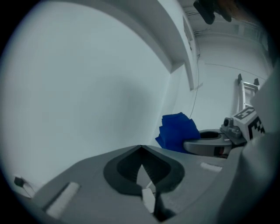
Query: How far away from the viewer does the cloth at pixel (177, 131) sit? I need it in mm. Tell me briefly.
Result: Roughly 136 millimeters.
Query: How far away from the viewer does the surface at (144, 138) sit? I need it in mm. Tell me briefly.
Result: Roughly 549 millimeters.
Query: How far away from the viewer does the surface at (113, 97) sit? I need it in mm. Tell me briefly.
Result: Roughly 286 millimeters.
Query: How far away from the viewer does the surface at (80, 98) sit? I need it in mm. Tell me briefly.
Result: Roughly 189 millimeters.
